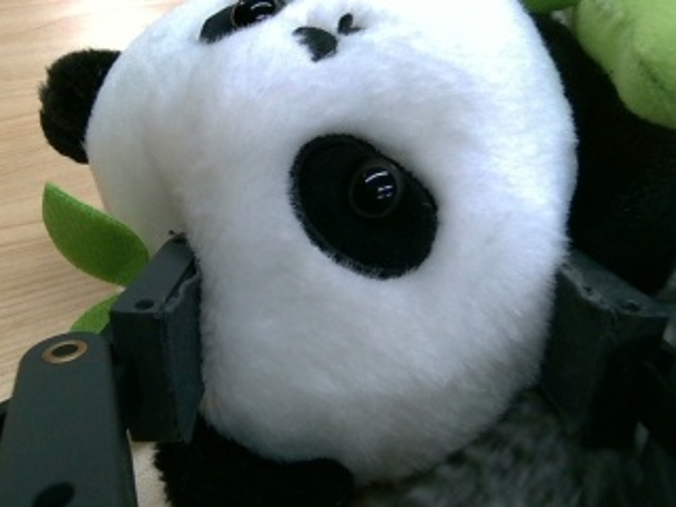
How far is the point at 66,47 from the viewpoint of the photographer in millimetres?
217

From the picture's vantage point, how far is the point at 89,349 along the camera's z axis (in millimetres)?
66

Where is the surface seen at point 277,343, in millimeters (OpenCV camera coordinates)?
(-11, 16, 83)

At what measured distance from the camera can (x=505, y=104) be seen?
0.09 m

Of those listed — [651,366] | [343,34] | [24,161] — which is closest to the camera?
[651,366]

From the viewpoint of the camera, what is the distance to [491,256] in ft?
0.26

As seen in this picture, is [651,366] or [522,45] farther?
[522,45]

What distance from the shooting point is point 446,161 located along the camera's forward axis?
0.290 ft

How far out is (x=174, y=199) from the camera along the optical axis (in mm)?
88

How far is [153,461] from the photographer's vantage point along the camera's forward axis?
0.360 ft

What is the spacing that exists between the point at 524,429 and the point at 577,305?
0.075 feet

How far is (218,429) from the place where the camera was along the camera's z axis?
8.3cm

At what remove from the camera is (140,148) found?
8.8 centimetres

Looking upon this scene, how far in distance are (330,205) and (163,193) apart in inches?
1.38

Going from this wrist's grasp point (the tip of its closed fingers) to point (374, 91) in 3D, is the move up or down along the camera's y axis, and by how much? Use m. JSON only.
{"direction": "up", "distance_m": 0.039}

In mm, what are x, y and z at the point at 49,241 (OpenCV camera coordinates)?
(-102, -4, 156)

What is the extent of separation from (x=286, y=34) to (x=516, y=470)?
93mm

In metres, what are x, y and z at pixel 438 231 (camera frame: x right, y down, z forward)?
(0.017, -0.004, 0.080)

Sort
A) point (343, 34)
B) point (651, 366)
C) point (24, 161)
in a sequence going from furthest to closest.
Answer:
point (24, 161) → point (343, 34) → point (651, 366)

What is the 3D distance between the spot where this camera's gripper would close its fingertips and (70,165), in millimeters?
135

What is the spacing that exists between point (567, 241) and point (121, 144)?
8.9cm

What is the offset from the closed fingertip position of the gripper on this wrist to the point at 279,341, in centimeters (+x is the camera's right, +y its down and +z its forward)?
(-1.4, 0.8, -3.1)

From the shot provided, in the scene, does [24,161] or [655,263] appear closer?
[655,263]

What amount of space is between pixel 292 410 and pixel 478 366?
33mm

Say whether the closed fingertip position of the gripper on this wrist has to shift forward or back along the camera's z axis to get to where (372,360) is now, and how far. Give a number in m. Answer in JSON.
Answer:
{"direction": "back", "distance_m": 0.025}

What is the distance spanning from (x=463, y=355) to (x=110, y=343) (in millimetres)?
58
